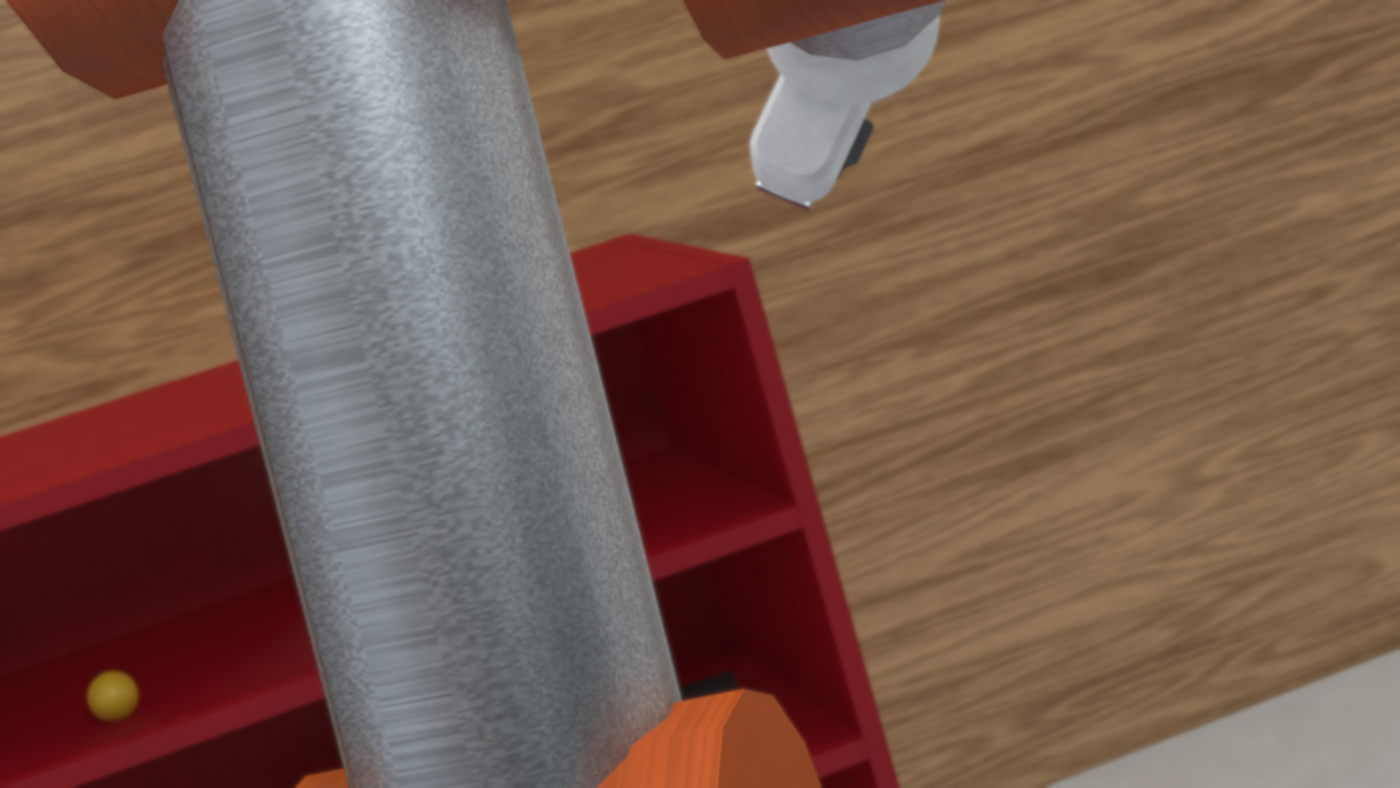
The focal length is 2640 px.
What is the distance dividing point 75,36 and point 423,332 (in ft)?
0.304

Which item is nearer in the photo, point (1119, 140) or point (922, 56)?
point (922, 56)

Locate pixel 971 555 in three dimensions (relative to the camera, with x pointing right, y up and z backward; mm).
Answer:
(289, -172, -2814)

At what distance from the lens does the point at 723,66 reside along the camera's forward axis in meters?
2.681

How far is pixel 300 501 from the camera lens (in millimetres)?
521

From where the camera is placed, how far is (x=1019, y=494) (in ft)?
9.258

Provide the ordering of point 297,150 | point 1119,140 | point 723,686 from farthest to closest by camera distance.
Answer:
point 1119,140
point 723,686
point 297,150

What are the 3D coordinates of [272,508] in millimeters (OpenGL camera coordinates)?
(-302, -81, -1865)

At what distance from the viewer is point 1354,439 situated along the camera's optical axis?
115.19 inches

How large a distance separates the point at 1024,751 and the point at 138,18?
7.966ft

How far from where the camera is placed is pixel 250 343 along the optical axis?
20.54 inches

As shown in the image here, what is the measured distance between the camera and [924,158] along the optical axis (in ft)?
9.025

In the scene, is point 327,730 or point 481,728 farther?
point 327,730

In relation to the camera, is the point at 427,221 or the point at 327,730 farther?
the point at 327,730

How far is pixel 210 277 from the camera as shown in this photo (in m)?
2.562

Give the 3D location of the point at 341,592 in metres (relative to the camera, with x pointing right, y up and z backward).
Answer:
(-0.070, -0.039, -0.517)

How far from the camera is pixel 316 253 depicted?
1.662ft

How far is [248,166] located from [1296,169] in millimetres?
2480

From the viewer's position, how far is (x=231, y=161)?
1.681 ft

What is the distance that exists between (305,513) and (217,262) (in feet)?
0.178

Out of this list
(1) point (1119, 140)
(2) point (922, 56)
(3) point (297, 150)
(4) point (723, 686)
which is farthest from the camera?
(1) point (1119, 140)

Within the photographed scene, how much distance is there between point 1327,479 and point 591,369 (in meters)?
2.493

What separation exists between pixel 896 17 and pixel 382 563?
0.363 meters
